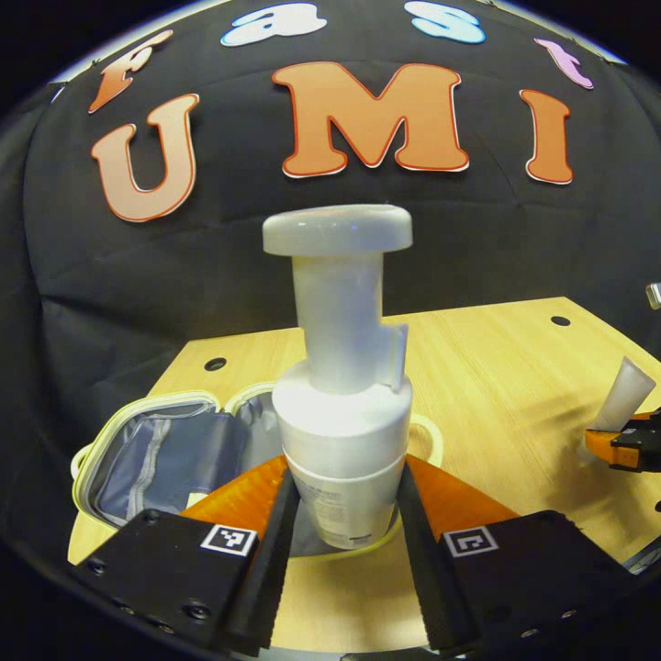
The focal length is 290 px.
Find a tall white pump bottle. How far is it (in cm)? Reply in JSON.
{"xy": [344, 391], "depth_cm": 8.6}
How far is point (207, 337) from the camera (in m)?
0.736
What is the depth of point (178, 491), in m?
0.290
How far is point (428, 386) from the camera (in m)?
0.517
